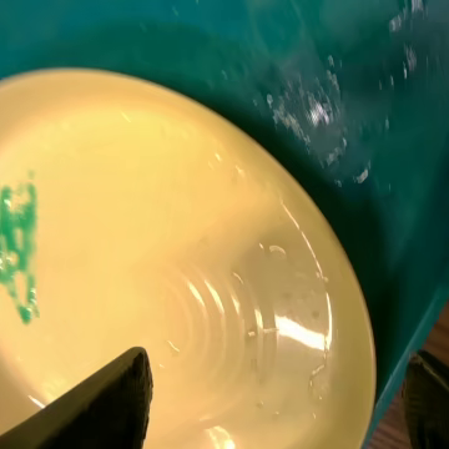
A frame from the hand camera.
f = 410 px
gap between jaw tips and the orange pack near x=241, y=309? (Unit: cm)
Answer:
Not in this picture
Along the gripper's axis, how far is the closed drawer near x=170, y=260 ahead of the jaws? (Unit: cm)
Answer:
Not found
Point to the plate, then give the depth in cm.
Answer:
x=130, y=225, 15.7 cm
